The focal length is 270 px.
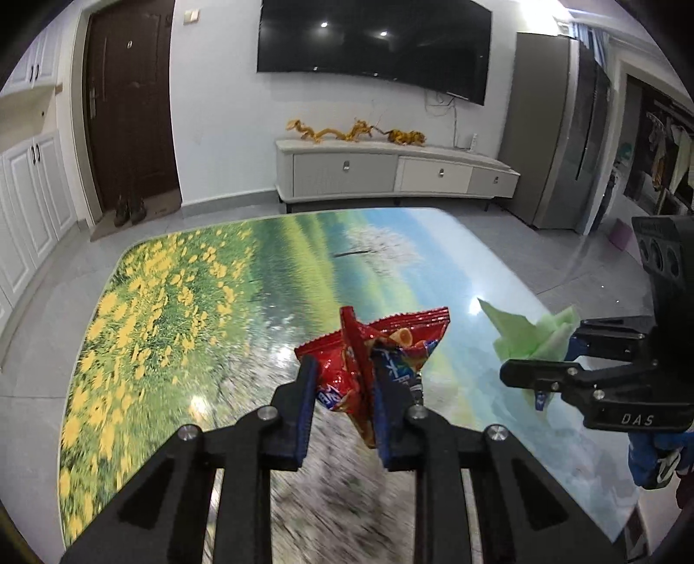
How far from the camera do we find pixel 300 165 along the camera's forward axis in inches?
46.11

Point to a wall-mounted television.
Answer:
(372, 44)

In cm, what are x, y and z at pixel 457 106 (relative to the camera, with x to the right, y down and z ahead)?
(81.8, -132.5, 143.4)

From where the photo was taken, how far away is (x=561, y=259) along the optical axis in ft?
4.603

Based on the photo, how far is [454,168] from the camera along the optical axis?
1.464 meters

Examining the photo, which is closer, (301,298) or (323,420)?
(323,420)

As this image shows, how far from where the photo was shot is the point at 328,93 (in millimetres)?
1196

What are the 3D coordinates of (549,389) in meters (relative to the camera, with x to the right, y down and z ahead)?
(0.117, 0.055, 0.110)

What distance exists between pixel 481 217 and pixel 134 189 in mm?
2726

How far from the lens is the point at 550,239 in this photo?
63.97 inches

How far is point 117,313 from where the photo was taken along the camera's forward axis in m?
0.231

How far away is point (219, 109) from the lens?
1.065 meters

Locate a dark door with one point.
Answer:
(129, 108)

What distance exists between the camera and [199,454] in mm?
59

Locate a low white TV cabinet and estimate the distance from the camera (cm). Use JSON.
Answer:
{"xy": [390, 173], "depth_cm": 136.3}

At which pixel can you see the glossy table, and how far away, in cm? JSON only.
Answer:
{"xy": [182, 303], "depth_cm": 25.3}

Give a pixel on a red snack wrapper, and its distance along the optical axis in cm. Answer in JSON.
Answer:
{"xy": [382, 347], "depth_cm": 11.8}

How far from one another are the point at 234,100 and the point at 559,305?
1995mm

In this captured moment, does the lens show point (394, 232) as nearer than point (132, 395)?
No

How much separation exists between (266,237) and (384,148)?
119.1cm

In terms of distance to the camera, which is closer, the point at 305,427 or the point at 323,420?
the point at 305,427

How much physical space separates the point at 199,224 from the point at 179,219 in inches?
8.01
